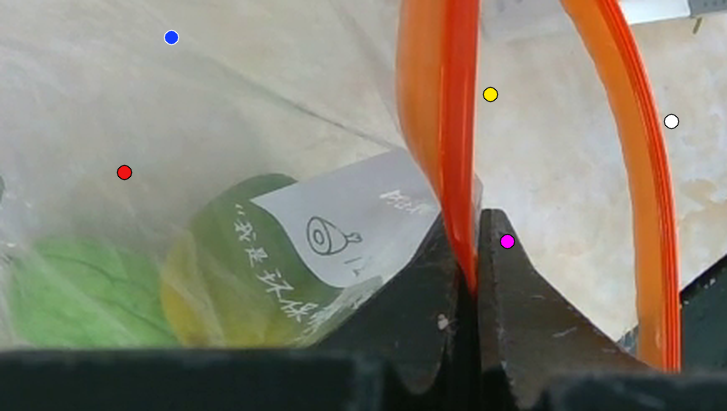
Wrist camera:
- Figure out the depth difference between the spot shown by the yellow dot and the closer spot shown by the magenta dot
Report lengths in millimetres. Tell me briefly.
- Approximately 236 mm.
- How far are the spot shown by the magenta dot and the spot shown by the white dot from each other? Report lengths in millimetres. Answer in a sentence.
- It comes to 325 mm.
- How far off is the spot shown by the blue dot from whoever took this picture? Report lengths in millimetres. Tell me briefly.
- 303 mm, roughly.
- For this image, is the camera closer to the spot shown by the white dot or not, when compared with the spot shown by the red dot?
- no
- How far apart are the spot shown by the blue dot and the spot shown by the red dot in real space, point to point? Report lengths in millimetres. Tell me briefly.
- Looks like 58 mm.
